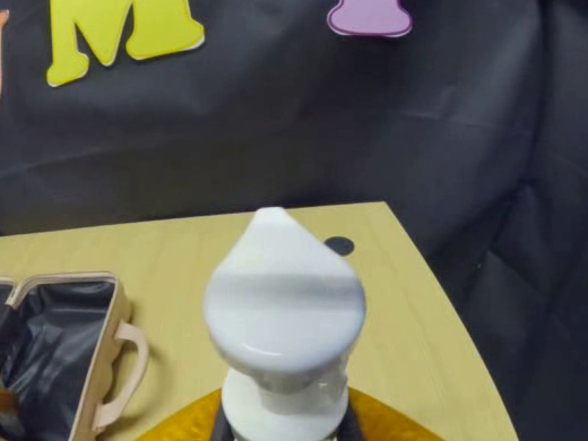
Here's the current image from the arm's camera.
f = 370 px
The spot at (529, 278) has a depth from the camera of 788 millimeters.
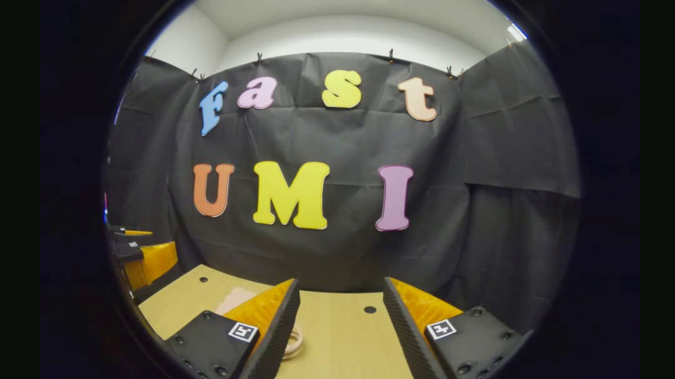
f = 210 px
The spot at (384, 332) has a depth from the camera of 563 millimeters.
